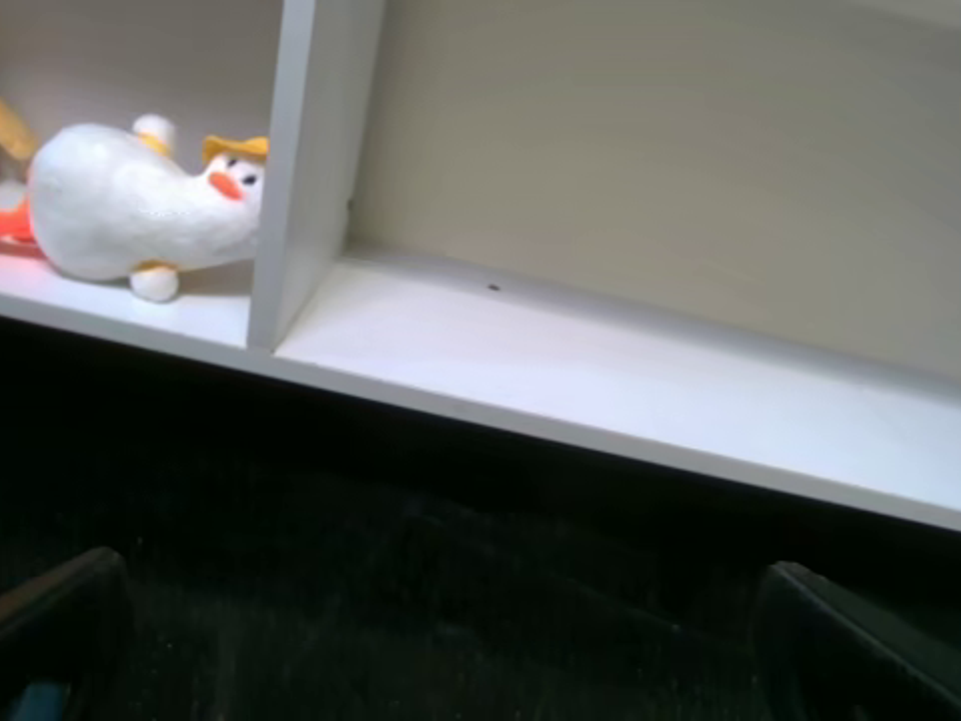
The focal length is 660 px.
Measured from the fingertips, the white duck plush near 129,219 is 28 centimetres away.
